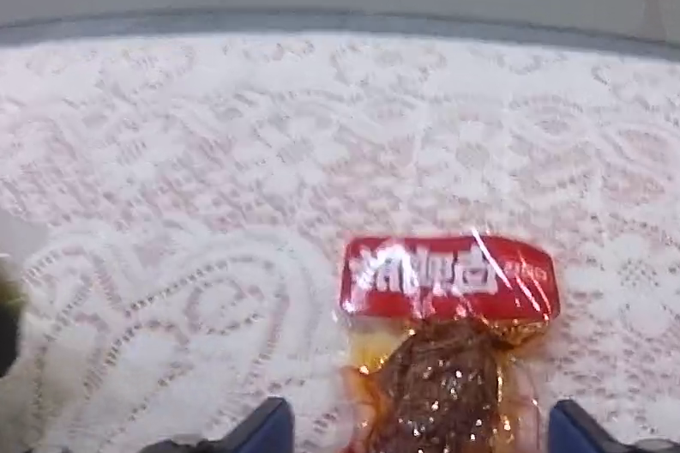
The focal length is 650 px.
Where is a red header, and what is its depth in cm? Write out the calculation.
Position in the image: (448, 274)
Endpoints: (342, 274), (555, 278)
Size in pixels = sqrt((555 - 342)^2 + (278 - 274)^2) = 213 px
True size ≈ 6.4 cm
Distance from the camera = focal length * true size / size in pixels = 650 * 6.4 / 213 = 19.5 cm
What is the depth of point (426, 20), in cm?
131.5
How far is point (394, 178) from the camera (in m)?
0.250
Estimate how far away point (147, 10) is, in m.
1.355
